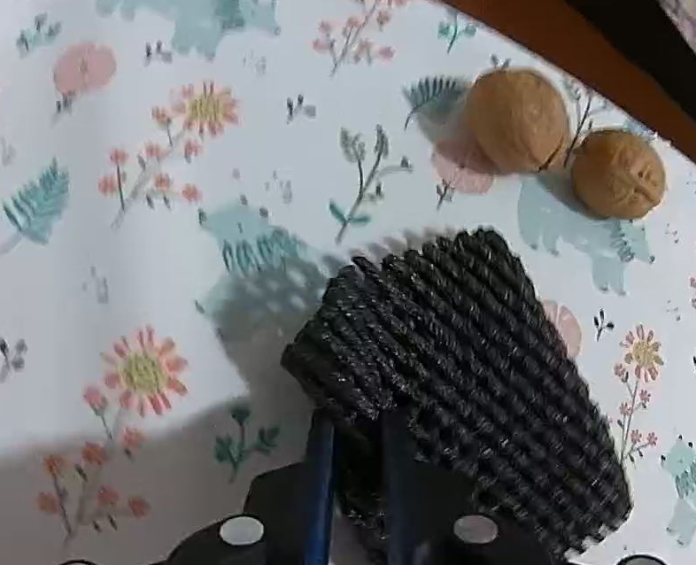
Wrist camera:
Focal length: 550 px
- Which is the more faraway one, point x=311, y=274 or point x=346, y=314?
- Point x=311, y=274
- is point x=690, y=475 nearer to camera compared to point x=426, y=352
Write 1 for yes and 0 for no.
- 0
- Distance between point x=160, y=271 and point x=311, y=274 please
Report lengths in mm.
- 42 millimetres
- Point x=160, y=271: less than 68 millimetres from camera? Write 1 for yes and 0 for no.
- 0
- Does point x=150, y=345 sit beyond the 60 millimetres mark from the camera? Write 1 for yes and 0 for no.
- 1
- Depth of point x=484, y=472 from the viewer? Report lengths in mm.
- 125 millimetres
